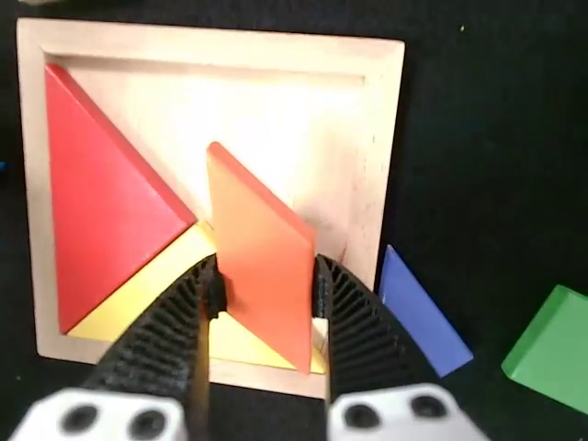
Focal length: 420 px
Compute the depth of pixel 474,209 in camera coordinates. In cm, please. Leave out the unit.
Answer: 14.0
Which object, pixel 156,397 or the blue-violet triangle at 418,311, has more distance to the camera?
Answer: blue-violet triangle at 418,311
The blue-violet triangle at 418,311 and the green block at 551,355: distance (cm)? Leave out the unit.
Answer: 4.5
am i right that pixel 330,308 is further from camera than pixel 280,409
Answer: No.
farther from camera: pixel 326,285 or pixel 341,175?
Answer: pixel 341,175
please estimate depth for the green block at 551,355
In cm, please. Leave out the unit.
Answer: 13.9
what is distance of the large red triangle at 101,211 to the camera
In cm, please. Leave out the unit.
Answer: 14.7
